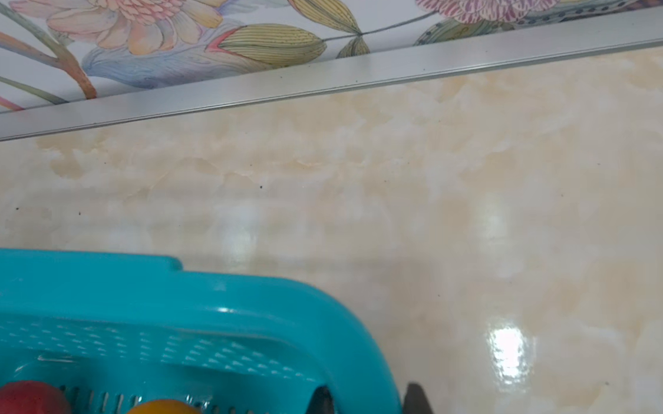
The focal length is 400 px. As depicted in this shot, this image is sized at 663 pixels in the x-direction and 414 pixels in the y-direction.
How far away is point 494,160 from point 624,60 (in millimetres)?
84

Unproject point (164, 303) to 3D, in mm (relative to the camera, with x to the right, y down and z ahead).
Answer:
(-37, 20, 98)

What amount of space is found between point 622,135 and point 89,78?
333 mm

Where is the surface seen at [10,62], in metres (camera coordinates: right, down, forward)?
(-0.203, -0.087, 0.278)

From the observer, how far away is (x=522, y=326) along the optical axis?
0.557 feet

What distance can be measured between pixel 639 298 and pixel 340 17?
0.20 meters

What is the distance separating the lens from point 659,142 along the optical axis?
0.17 m

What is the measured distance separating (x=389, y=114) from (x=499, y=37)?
86 mm

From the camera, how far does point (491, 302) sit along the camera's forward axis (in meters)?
0.18

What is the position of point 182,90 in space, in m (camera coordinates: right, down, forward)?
(-0.100, -0.076, 0.284)

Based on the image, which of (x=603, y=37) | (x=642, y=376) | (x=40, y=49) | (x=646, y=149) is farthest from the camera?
(x=40, y=49)

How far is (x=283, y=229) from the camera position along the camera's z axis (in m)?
0.22

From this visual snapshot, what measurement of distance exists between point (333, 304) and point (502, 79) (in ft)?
0.56

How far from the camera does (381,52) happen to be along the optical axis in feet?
0.83

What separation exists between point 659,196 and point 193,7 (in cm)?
25.6

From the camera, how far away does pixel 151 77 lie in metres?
0.29

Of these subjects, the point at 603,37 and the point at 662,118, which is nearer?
the point at 662,118

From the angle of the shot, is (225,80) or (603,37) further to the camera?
(225,80)

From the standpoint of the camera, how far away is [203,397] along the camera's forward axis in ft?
0.62

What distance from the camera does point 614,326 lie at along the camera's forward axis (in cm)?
15.8

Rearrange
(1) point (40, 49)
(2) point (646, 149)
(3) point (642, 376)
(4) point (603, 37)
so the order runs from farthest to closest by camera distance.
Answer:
1. (1) point (40, 49)
2. (4) point (603, 37)
3. (2) point (646, 149)
4. (3) point (642, 376)

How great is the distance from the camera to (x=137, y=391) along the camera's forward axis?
198 millimetres

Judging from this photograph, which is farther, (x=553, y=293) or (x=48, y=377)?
(x=48, y=377)
